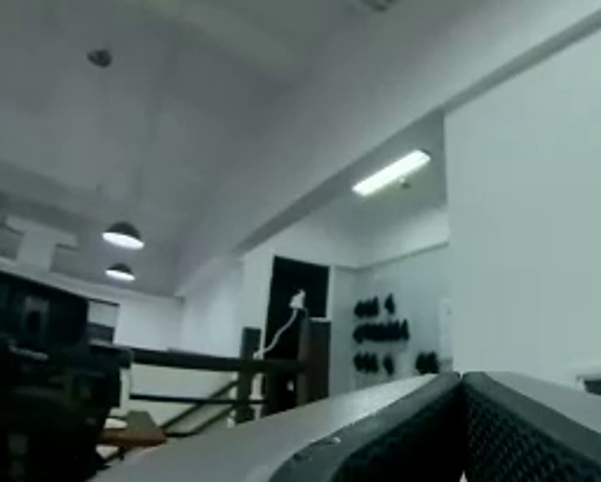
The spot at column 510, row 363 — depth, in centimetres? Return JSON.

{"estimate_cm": 95.5}

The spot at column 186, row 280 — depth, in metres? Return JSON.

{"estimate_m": 6.183}

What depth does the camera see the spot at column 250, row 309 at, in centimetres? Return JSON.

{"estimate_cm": 462.2}

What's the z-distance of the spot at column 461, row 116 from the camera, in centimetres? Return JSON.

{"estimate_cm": 136.3}

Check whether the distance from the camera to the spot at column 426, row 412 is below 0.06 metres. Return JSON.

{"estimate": false}

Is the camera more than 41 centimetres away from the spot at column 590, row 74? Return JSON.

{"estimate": true}

